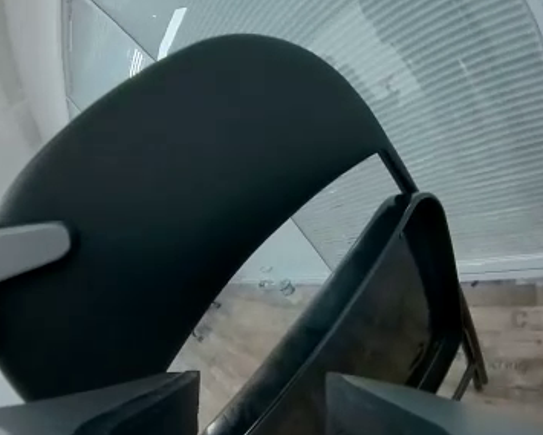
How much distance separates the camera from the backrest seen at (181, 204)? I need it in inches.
About 6.9 in from the camera.
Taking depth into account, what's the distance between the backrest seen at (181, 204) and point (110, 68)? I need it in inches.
It's about 67.4 in.
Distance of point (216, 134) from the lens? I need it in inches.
7.6 in.
